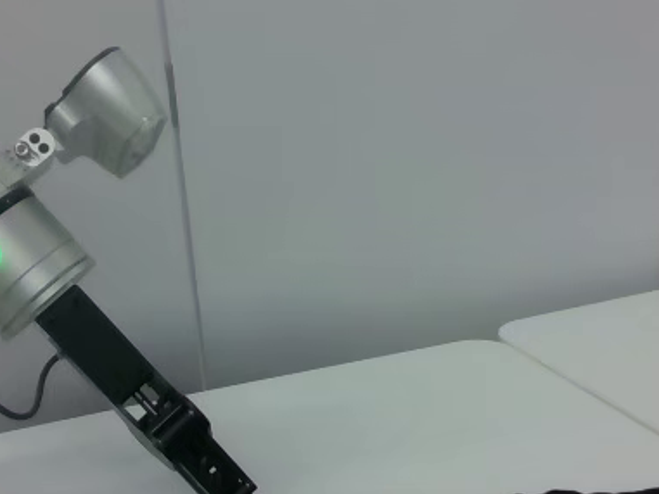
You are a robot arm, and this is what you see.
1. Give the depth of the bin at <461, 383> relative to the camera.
Not in this picture
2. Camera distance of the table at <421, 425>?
26.5 in
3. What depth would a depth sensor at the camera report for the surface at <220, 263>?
31.3 in
